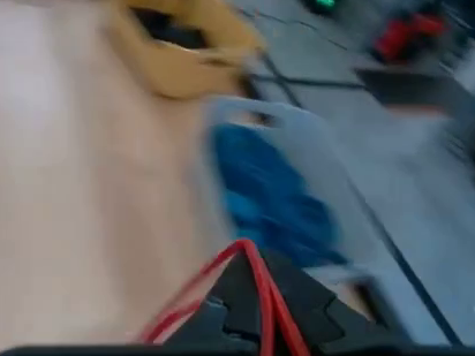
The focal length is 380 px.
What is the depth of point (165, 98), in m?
0.467
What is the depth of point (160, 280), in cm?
32.6
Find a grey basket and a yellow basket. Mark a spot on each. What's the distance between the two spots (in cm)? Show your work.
Grey basket: pixel (299, 134), depth ≈ 42.9 cm
Yellow basket: pixel (183, 73), depth ≈ 43.3 cm
Difference in the image plane ≈ 15.0 cm
Depth difference = 43.3 - 42.9 = 0.4 cm
Straight-line distance = √(difference in the image plane² + depth difference²) = √(15.0² + 0.4²) = 15.0 cm
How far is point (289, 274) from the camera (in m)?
0.086
